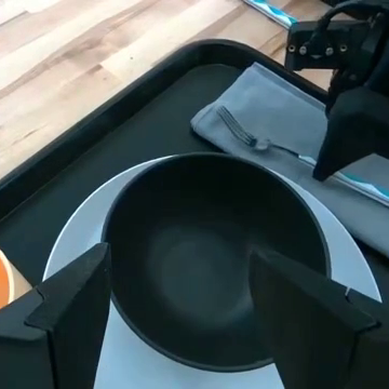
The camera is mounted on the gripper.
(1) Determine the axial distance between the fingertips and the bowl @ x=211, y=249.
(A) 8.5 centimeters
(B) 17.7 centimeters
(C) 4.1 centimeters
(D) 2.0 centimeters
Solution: B
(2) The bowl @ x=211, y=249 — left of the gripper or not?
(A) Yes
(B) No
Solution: B
